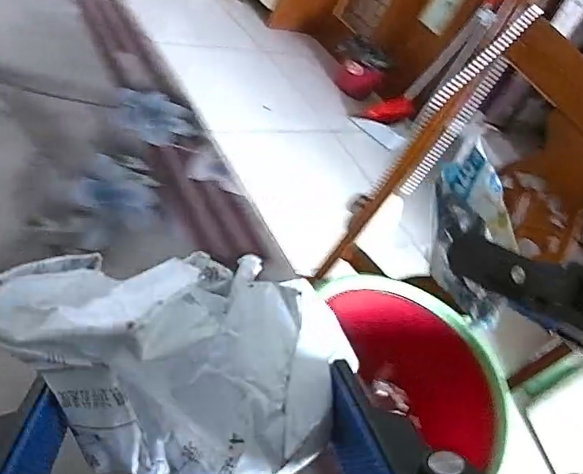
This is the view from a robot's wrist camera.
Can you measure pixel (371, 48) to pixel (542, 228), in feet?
Roughly 6.3 feet.
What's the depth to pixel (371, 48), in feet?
7.5 feet or so.
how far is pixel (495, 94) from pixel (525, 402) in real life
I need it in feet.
Estimated: 6.4 feet.
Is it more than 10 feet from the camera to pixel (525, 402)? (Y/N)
N
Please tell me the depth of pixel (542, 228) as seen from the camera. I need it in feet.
Close to 2.0 feet.
